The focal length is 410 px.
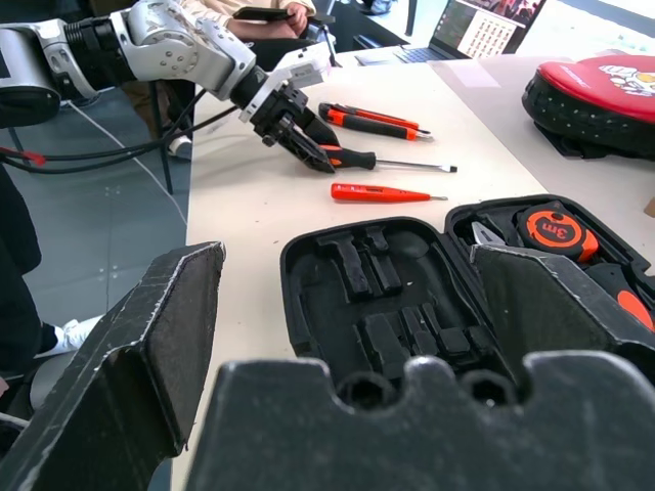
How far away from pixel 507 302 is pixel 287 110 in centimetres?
37.1

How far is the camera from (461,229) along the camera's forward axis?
1.222 feet

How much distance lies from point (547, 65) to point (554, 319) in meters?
0.56

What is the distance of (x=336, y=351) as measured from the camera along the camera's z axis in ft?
0.96

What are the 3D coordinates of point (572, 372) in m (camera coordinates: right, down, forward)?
(0.030, 0.016, 0.049)

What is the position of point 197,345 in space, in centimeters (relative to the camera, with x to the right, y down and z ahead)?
(-2.5, 2.0, 7.8)

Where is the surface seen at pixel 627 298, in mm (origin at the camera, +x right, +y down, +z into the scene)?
(222, 41, 301)

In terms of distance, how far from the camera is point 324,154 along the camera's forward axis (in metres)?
0.44

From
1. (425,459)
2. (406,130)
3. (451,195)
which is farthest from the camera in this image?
(406,130)

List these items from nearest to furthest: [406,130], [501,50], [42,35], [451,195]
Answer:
1. [42,35]
2. [451,195]
3. [406,130]
4. [501,50]

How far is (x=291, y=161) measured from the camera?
0.48 m

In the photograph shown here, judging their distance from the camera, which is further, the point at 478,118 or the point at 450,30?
the point at 450,30

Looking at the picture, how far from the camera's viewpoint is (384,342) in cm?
28.1

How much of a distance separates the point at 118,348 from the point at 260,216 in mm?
358

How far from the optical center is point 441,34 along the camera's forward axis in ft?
3.74

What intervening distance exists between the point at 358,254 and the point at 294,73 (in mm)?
196

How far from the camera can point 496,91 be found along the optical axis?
0.63 meters

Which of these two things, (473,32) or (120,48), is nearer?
(120,48)

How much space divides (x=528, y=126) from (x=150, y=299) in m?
0.59

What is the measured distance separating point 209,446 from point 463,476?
0.03 meters

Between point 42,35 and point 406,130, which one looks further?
point 406,130

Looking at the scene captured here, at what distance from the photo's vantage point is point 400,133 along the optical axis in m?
0.51

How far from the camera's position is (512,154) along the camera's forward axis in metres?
0.50
